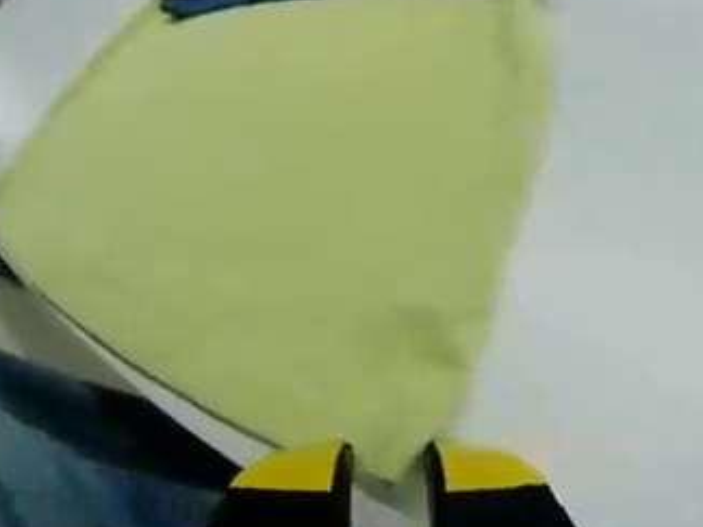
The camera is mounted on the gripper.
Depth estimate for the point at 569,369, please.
It's roughly 4.5 in from the lens.
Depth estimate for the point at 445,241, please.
It's roughly 5.8 in from the lens.
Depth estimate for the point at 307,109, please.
It's roughly 7.9 in from the lens.
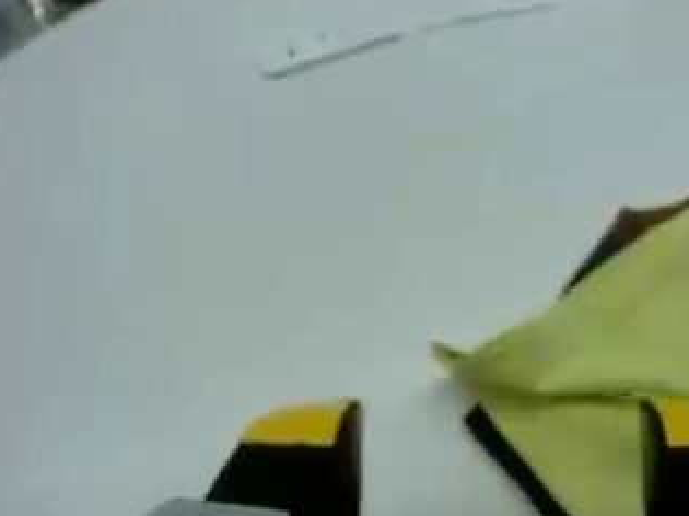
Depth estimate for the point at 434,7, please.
It's roughly 16.4 in from the lens.
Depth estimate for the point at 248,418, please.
It's roughly 8.4 in from the lens.
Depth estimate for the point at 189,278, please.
It's roughly 10.7 in from the lens.
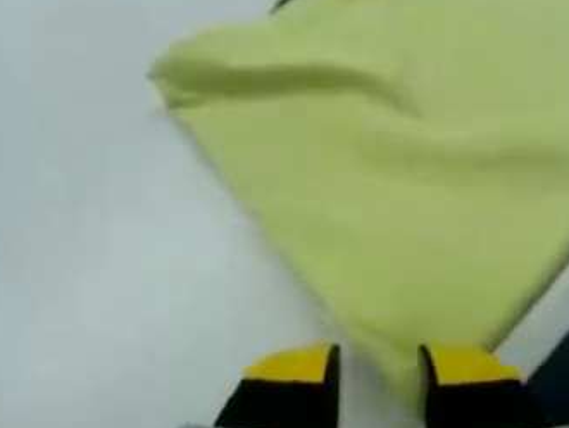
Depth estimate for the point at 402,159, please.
It's roughly 6.2 in from the lens.
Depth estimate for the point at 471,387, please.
It's roughly 3.2 in from the lens.
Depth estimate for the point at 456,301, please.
It's roughly 5.4 in from the lens.
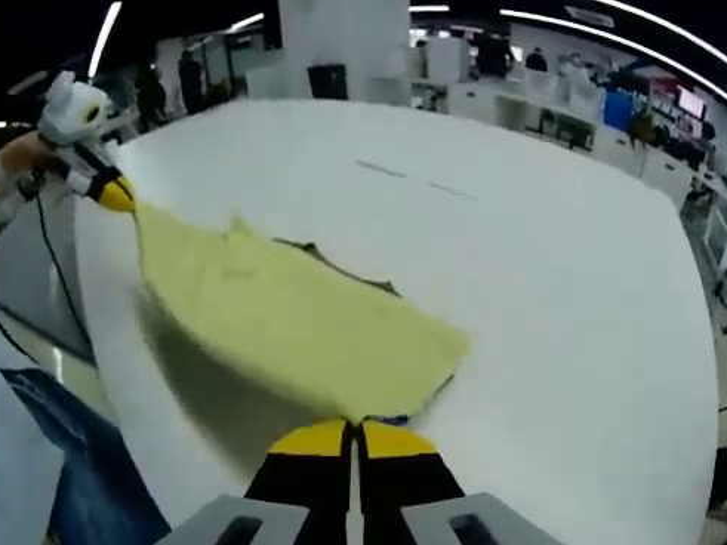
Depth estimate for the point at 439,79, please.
It's roughly 84.7 in from the lens.
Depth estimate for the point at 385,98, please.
It's roughly 106.8 in from the lens.
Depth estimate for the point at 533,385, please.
It's roughly 9.3 in from the lens.
